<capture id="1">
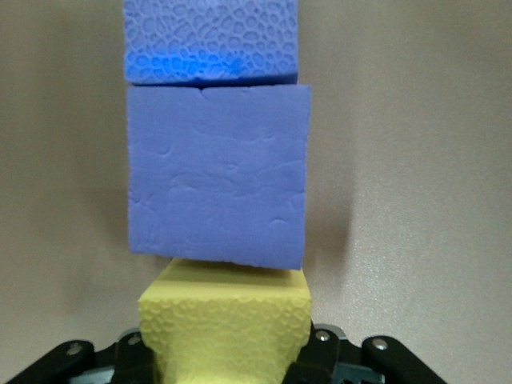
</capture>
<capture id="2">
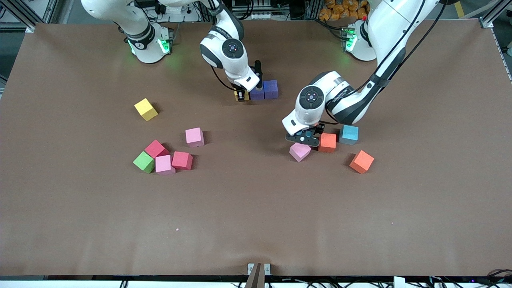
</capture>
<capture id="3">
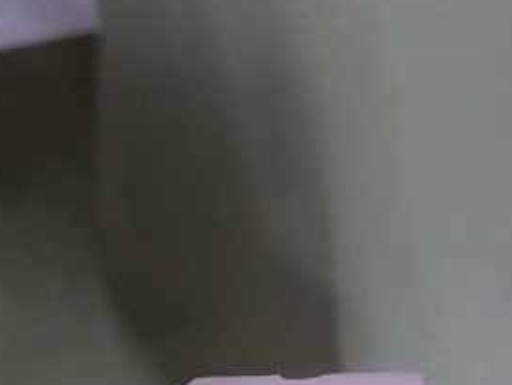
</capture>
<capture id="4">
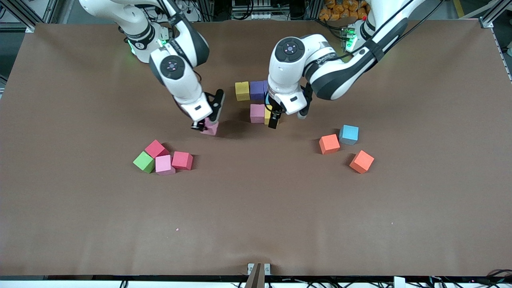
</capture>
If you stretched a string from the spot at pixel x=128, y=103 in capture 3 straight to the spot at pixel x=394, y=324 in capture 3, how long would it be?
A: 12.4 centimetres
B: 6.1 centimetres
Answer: A: 12.4 centimetres
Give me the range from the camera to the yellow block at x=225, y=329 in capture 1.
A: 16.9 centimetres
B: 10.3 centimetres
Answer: B: 10.3 centimetres
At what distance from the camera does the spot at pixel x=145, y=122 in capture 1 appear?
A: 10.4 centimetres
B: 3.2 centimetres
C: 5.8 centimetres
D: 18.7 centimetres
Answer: A: 10.4 centimetres
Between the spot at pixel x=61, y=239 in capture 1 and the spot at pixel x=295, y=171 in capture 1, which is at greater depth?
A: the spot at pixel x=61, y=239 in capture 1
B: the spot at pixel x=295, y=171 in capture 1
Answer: A: the spot at pixel x=61, y=239 in capture 1
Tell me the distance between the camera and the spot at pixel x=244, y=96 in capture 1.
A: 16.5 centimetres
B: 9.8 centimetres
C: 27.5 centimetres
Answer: B: 9.8 centimetres
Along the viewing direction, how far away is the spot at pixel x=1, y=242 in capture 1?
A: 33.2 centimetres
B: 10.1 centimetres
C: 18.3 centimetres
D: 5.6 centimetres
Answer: C: 18.3 centimetres
